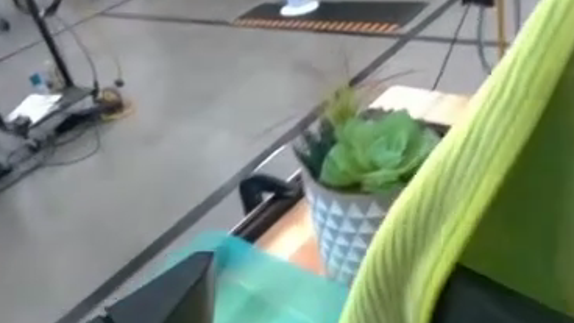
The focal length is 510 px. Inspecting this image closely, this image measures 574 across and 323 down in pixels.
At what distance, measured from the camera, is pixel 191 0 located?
458.4 cm

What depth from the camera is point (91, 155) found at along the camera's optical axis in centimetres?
269.5

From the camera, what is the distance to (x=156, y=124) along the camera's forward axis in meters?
2.824

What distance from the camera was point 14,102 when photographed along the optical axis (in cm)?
320.5

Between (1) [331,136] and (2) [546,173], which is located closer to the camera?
(2) [546,173]

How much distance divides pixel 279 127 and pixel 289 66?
65.7 cm

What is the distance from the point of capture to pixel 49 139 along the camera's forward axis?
2925 millimetres

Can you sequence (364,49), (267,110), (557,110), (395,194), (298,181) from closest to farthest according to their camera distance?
(557,110) → (395,194) → (298,181) → (267,110) → (364,49)

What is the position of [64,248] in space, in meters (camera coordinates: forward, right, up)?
(2.097, -0.946, -0.371)

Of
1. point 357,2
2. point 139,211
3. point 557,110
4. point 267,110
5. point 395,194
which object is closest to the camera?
point 557,110

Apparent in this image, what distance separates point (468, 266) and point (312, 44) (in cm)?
321.0

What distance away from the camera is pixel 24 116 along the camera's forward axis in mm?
2982

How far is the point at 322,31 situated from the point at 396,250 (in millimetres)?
3349

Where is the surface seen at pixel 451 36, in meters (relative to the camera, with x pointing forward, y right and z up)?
(2.862, 0.910, 0.690)

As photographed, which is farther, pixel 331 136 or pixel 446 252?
pixel 331 136

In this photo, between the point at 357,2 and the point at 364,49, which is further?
the point at 357,2

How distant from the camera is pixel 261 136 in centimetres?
246.3

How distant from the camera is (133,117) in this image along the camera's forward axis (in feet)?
9.672

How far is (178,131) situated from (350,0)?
1743 mm

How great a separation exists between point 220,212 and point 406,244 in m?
1.984

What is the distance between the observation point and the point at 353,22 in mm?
3345

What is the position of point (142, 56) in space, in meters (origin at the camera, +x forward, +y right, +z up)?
(3.736, -1.069, 0.770)

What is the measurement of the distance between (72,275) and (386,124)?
6.030ft
